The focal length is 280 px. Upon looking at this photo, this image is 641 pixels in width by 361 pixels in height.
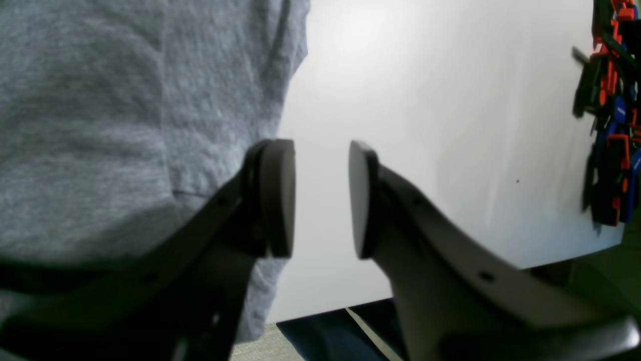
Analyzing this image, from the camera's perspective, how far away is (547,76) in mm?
353

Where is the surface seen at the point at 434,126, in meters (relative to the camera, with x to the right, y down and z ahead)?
(0.105, -0.050, 0.255)

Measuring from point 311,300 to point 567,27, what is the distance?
48.2 centimetres

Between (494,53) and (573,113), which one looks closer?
(494,53)

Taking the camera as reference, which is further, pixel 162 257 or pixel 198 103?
pixel 198 103

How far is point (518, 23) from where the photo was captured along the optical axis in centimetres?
30.5

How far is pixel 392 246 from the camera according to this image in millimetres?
84

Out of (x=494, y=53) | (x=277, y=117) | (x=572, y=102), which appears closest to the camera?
(x=277, y=117)

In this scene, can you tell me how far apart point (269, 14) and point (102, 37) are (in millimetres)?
88

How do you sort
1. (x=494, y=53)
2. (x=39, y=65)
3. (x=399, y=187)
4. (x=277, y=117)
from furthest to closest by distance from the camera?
(x=494, y=53) → (x=277, y=117) → (x=39, y=65) → (x=399, y=187)

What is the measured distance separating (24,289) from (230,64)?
14.8 centimetres

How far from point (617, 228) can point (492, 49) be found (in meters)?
0.591

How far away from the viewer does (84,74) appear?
0.412 feet

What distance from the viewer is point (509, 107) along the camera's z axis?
31.5 cm

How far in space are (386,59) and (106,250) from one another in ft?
0.725

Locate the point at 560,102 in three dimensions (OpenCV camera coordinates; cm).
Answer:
(33.7, -11.0, 38.2)

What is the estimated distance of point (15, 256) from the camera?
0.402 feet

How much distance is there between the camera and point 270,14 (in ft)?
0.546

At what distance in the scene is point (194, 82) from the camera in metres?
0.151

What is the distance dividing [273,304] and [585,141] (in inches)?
21.41

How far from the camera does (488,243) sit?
0.329m

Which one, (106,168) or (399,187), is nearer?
(399,187)

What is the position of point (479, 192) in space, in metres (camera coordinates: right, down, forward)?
(0.177, 0.013, 0.306)
